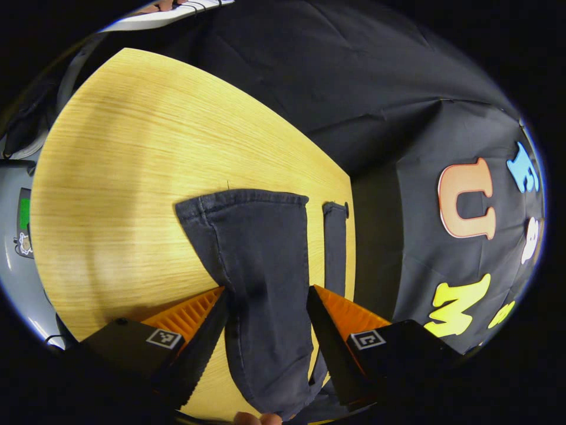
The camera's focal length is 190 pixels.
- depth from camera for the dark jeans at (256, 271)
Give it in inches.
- Somewhere near 6.4 in.
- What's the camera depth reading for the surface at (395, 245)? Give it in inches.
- Its depth is about 21.2 in.
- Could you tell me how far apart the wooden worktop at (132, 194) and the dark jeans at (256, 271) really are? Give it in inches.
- It comes to 4.9 in.
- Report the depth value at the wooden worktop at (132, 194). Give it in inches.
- Depth: 3.3 in.
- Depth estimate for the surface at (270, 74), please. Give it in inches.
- 17.8 in.
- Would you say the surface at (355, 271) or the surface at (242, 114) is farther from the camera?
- The surface at (355, 271) is further away.
